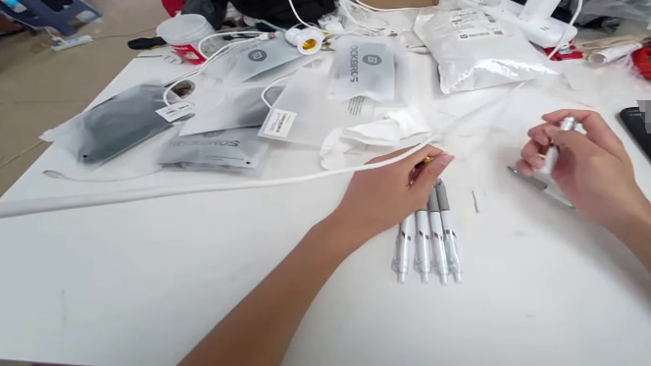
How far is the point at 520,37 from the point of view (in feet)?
1.232

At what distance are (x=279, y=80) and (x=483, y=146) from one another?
33.8 centimetres

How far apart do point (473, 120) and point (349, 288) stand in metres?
0.318

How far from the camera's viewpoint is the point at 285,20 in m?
0.560

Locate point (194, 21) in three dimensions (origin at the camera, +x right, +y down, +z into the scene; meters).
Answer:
(-0.232, -0.386, 0.555)

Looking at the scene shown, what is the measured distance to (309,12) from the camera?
555 millimetres

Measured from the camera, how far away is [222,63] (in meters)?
0.559

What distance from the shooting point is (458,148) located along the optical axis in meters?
0.380

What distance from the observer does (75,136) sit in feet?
1.707

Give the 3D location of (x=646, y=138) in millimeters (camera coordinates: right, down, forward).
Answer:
(427, -73, 325)

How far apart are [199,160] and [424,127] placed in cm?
30.9

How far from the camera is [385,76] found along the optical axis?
440 mm

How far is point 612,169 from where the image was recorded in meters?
0.217

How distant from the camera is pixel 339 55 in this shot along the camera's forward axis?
475mm

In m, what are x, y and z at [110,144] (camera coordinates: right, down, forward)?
(-0.301, -0.081, 0.511)

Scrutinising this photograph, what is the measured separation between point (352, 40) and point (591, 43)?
40.8 cm
